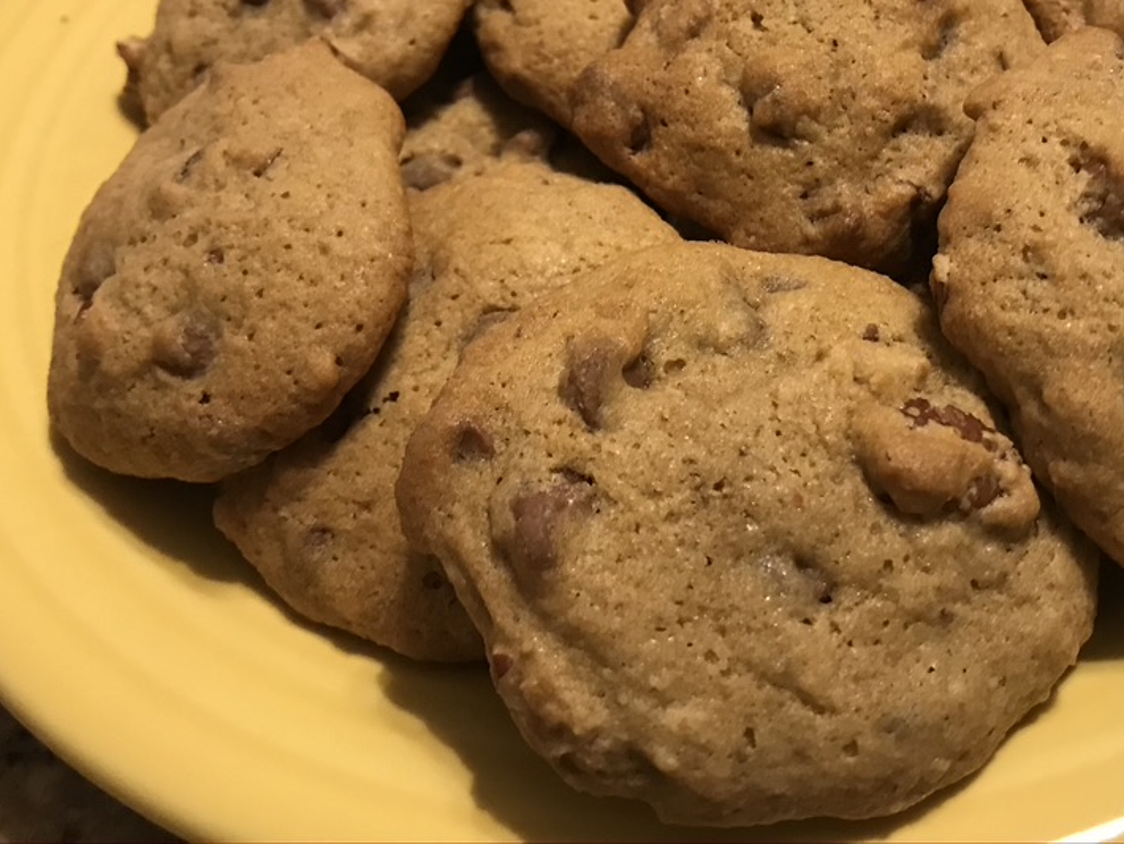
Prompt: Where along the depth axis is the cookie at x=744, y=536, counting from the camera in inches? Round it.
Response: Roughly 9 inches

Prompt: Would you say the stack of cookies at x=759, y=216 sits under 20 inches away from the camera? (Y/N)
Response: Y

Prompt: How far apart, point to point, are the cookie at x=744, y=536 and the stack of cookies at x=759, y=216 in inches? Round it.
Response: Roughly 2 inches

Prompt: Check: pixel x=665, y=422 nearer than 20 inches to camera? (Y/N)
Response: Y

